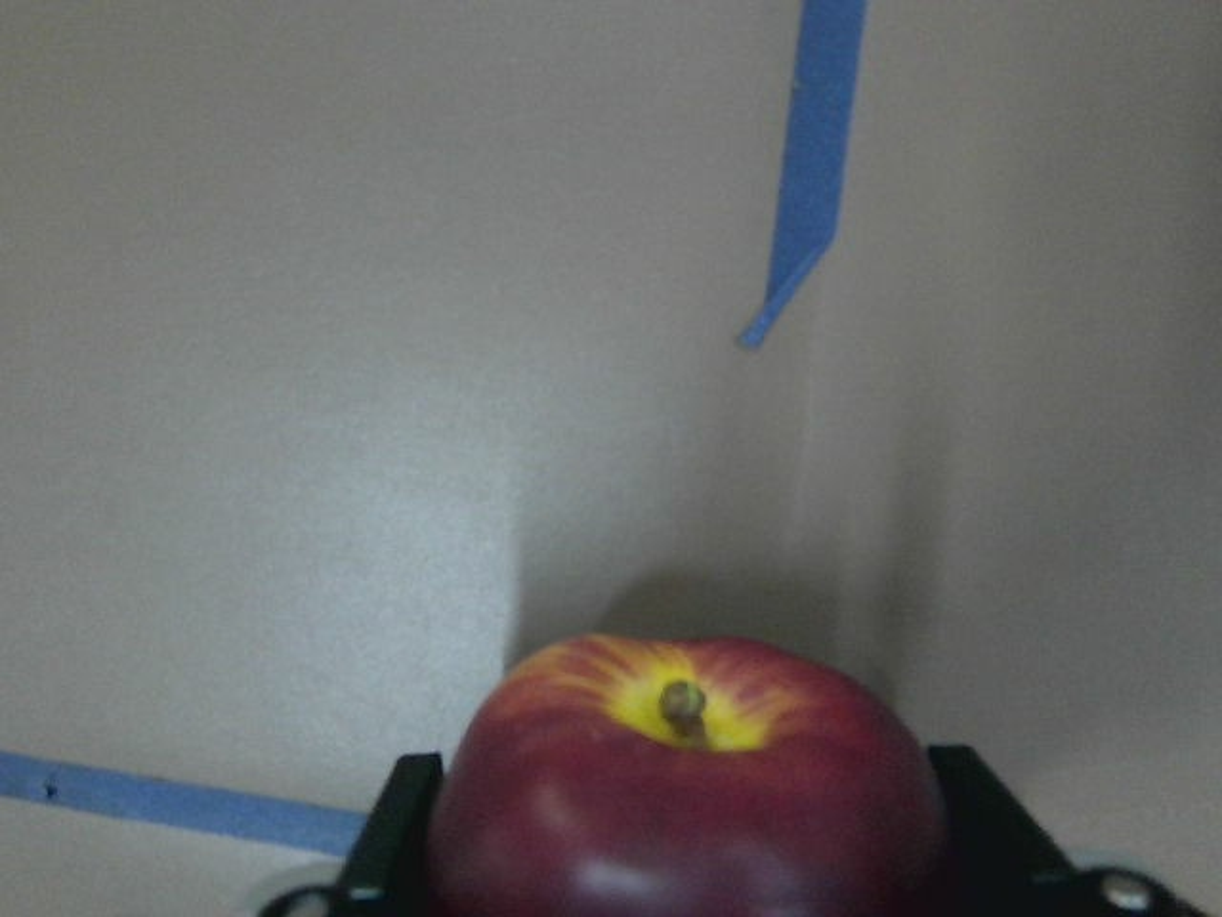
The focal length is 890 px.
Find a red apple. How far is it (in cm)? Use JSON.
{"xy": [634, 778], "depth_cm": 12.6}
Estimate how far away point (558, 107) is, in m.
0.147
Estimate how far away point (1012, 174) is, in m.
0.138
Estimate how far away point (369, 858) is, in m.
0.116
